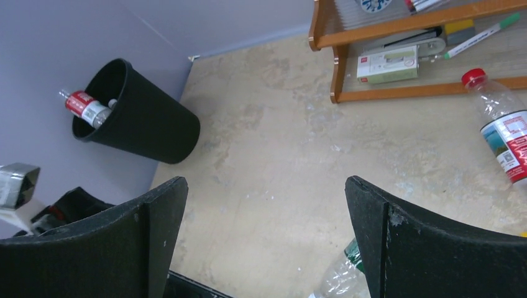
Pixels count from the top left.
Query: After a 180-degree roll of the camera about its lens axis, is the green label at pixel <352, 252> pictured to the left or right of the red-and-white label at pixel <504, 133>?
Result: right
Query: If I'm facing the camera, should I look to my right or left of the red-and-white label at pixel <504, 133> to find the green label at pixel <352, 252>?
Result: right
